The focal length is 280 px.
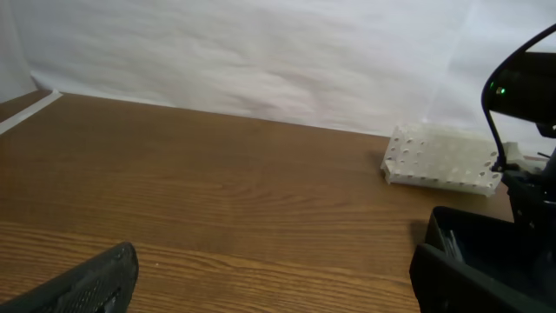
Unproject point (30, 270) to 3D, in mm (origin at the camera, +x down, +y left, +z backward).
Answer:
(109, 232, -268)

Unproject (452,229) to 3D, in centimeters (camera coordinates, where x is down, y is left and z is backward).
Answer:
(9.3, -23.0, -35.7)

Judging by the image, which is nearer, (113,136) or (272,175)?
(272,175)

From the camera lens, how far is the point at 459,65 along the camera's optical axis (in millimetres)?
552

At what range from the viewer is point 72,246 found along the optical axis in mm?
297

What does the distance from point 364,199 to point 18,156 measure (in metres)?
0.532

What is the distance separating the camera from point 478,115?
0.596 metres

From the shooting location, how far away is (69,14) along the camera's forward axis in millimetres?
571

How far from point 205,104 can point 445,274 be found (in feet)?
2.022

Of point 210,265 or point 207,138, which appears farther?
point 207,138

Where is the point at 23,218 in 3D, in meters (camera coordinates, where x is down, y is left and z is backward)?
(0.071, 0.288, -0.322)

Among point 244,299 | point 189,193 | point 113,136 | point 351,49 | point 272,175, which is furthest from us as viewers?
point 351,49

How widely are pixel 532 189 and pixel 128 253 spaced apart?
38.2 cm

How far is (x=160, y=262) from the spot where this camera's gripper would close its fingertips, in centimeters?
23.9

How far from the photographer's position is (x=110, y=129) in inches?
20.73

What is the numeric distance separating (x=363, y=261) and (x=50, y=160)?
46.8 cm

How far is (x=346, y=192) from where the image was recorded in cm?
43.8

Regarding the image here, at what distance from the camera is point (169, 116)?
606mm

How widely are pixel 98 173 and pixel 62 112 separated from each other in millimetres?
262

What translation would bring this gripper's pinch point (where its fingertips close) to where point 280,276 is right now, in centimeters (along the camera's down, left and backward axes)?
(8.9, -0.8, -19.7)

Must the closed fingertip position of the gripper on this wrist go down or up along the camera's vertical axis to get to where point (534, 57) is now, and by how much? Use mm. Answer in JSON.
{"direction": "up", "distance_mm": 132}

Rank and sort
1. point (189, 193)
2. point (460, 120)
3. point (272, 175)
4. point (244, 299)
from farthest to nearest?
point (460, 120), point (272, 175), point (189, 193), point (244, 299)

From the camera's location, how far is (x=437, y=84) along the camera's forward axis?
1.880ft

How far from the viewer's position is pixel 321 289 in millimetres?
286

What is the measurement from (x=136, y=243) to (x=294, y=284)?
17.7cm

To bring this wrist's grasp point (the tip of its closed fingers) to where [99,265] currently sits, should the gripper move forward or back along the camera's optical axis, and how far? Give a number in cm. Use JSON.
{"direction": "back", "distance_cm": 1.7}
